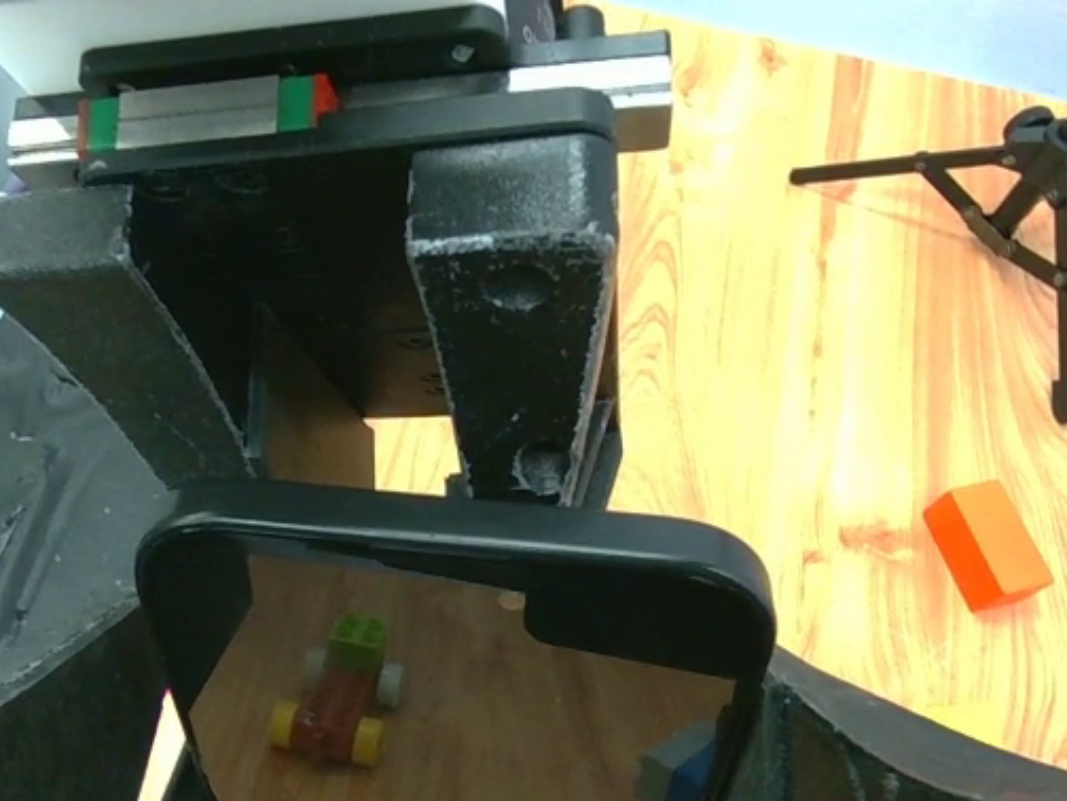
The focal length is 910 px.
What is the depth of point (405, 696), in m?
0.116
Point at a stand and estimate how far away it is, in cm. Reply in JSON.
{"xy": [1049, 149], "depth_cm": 42.0}
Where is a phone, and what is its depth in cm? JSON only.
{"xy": [443, 657], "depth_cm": 11.1}
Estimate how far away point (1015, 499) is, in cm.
42.2
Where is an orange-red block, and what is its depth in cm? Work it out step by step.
Position in the image: (991, 556)
Edges: (958, 488), (1015, 601)
Apparent span = √((1015 - 958)² + (601 - 488)²) = 127 px
Actual span ≈ 5.3 cm
Distance from the camera = focal length × actual span / apparent span = 910 × 5.3 / 127 = 38.0 cm
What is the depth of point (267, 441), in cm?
12.7
